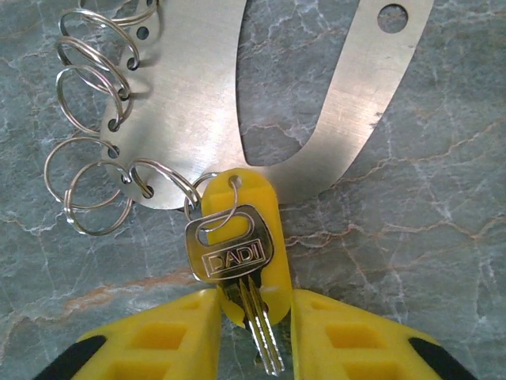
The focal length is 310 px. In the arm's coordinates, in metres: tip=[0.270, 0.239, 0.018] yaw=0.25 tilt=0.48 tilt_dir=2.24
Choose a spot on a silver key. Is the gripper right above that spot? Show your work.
Silver key: pixel (233, 246)
Going straight down, the gripper lands at: (257, 303)
Offset right in the picture ≈ -0.006 m
Offset up in the picture ≈ 0.018 m
Picture right, in the arm's axes = (cos(yaw), sin(yaw)) = (cos(0.25), sin(0.25)) = (0.969, 0.247)
Picture up, in the arm's axes = (-sin(yaw), cos(yaw)) = (-0.247, 0.969)
Move = offset right * picture right + offset up * picture up = -0.006 * (0.969, 0.247) + 0.018 * (-0.247, 0.969) = (-0.010, 0.016) m
Goal = tip + move = (0.270, 0.239) + (-0.010, 0.016) = (0.260, 0.255) m
Distance to move = sqrt((-0.010)^2 + 0.016^2) = 0.019 m
Lined up (within 0.02 m)? 0.019 < 0.02, so yes
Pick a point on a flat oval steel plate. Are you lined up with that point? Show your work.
Flat oval steel plate: pixel (198, 95)
Going straight down, the gripper lands at: (257, 303)
Offset right in the picture ≈ -0.019 m
Offset up in the picture ≈ 0.064 m
Picture right, in the arm's axes = (cos(yaw), sin(yaw)) = (cos(0.25), sin(0.25)) = (0.969, 0.247)
Picture up, in the arm's axes = (-sin(yaw), cos(yaw)) = (-0.247, 0.969)
Move = offset right * picture right + offset up * picture up = -0.019 * (0.969, 0.247) + 0.064 * (-0.247, 0.969) = (-0.034, 0.057) m
Goal = tip + move = (0.270, 0.239) + (-0.034, 0.057) = (0.236, 0.296) m
Distance to move = sqrt((-0.034)^2 + 0.057^2) = 0.066 m
Lined up (within 0.02 m)? 0.066 >= 0.02, so no
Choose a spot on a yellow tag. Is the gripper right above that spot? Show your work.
Yellow tag: pixel (265, 214)
Going straight down, the gripper lands at: (257, 303)
Offset right in the picture ≈ 0.004 m
Offset up in the picture ≈ 0.027 m
Picture right, in the arm's axes = (cos(yaw), sin(yaw)) = (cos(0.25), sin(0.25)) = (0.969, 0.247)
Picture up, in the arm's axes = (-sin(yaw), cos(yaw)) = (-0.247, 0.969)
Move = offset right * picture right + offset up * picture up = 0.004 * (0.969, 0.247) + 0.027 * (-0.247, 0.969) = (-0.003, 0.027) m
Goal = tip + move = (0.270, 0.239) + (-0.003, 0.027) = (0.267, 0.266) m
Distance to move = sqrt((-0.003)^2 + 0.027^2) = 0.027 m
Lined up (within 0.02 m)? 0.027 >= 0.02, so no
